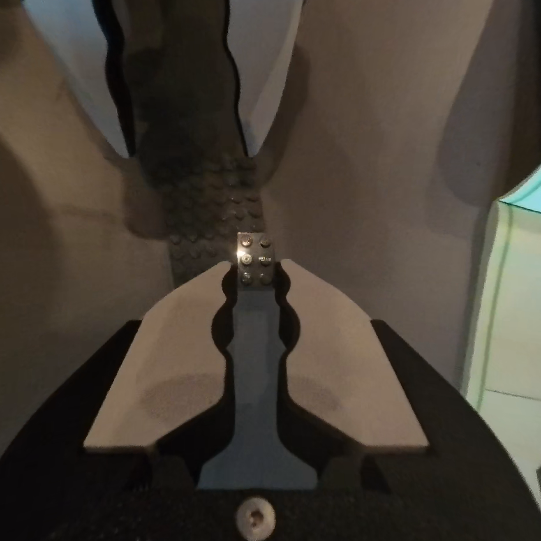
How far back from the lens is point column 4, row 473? The camera is separated from point column 4, row 473 by 5 cm.
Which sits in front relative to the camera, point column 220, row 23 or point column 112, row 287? Between point column 220, row 23 and point column 112, row 287, the one that comes first in depth is point column 112, row 287.
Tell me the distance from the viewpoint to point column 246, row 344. The z-distance from the camera to point column 246, row 344 is 16 cm.
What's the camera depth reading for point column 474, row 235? The depth of point column 474, row 235 is 19 cm.
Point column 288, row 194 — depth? In this image, the depth of point column 288, row 194 is roughly 17 cm.
